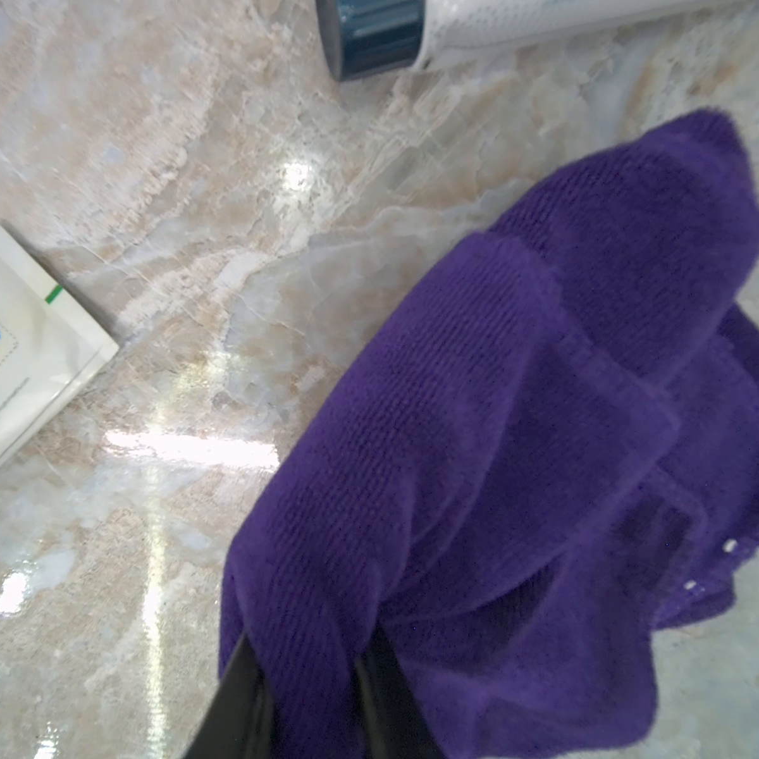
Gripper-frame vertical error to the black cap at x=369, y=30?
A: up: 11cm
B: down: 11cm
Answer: A
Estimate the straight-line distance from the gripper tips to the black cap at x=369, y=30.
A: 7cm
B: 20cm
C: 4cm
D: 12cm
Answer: D
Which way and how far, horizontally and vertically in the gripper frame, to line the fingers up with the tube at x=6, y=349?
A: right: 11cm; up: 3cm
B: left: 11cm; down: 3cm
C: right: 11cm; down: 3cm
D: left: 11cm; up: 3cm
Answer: D
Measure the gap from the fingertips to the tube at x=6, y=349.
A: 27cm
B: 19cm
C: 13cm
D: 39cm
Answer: C
